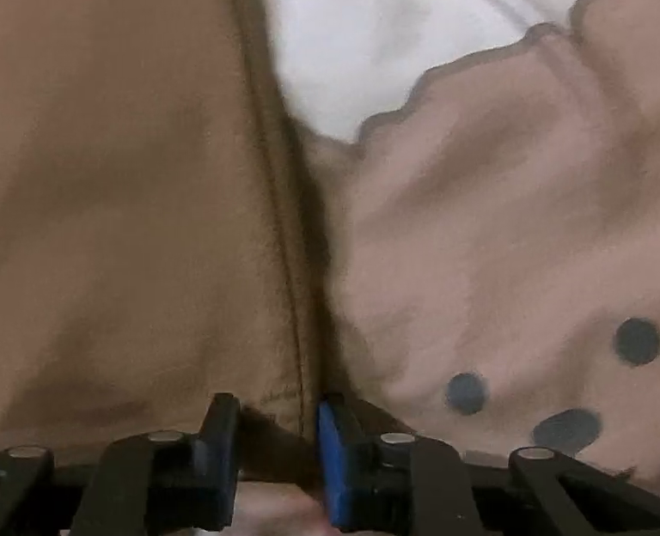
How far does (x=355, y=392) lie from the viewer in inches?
6.57

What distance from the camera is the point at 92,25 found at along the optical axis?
0.225 meters

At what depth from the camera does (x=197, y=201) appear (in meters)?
0.188

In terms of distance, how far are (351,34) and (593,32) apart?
0.216 feet

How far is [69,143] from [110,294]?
64 mm

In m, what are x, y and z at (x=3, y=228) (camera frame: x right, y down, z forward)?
(-0.140, -0.017, 0.248)

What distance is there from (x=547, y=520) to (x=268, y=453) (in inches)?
3.59

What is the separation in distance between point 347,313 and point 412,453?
0.075 m

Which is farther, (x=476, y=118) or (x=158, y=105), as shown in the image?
(x=158, y=105)

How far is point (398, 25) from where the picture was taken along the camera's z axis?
6.33 inches

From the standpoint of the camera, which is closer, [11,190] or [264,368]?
[264,368]

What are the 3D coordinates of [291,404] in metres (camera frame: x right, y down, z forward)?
(-0.009, 0.034, 0.156)

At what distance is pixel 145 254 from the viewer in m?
0.199

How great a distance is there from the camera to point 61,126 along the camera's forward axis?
8.92 inches

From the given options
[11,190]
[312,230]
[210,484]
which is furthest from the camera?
[11,190]

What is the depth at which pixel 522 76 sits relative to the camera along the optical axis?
144 millimetres

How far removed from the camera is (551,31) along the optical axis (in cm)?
14.1

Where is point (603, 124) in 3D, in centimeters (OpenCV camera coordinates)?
(6.3, -3.2, 13.4)

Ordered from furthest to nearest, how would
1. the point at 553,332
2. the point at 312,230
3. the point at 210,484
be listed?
the point at 312,230, the point at 553,332, the point at 210,484

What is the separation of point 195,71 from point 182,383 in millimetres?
96

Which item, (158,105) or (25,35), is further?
(25,35)

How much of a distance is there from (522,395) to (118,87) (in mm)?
167

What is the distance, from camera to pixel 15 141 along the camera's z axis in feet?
0.804
